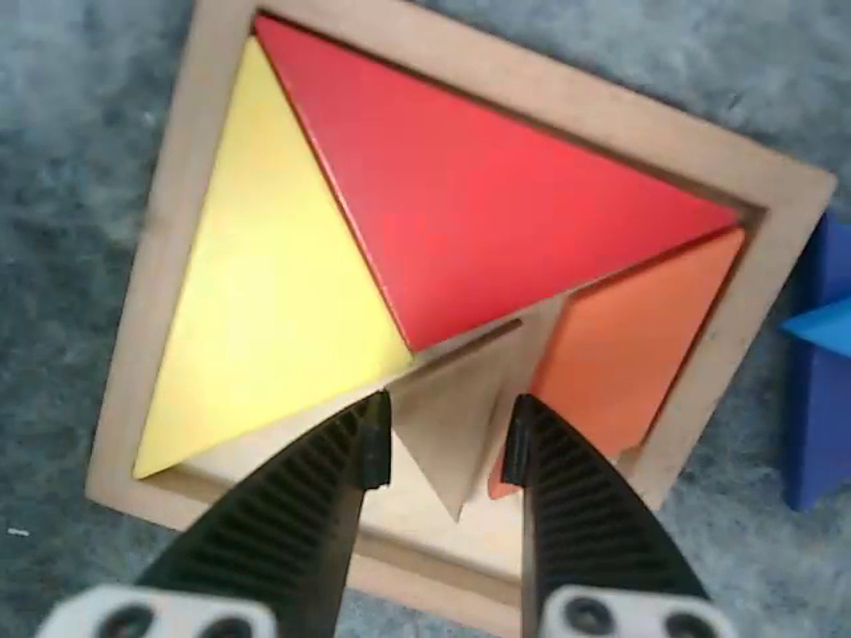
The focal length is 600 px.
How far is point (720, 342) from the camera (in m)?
0.121
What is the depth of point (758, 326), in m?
0.120
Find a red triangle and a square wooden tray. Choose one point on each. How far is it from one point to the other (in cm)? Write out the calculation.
Red triangle: pixel (483, 215), depth ≈ 11.6 cm
Square wooden tray: pixel (778, 196), depth ≈ 11.3 cm
Difference in the image plane ≈ 5.5 cm
Depth difference = 11.6 - 11.3 = 0.3 cm
Distance = √(difference in the image plane² + depth difference²) = √(5.5² + 0.3²) = 5.5 cm
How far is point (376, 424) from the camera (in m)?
0.113
